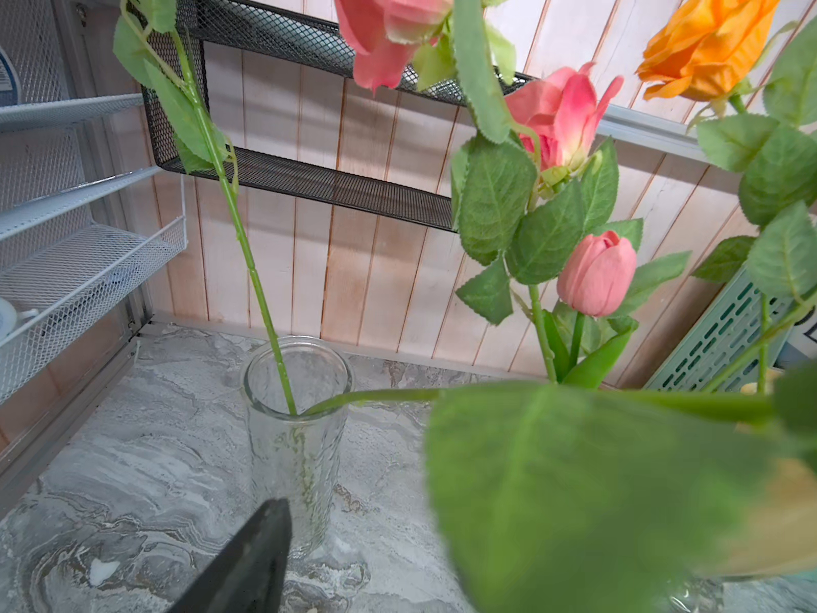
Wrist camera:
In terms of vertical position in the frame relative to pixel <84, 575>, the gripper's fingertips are further up.
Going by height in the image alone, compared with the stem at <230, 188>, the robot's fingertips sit lower.
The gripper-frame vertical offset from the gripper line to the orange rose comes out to 0.126 metres up.
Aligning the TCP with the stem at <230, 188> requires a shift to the left.
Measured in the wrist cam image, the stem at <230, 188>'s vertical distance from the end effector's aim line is 0.058 metres up.
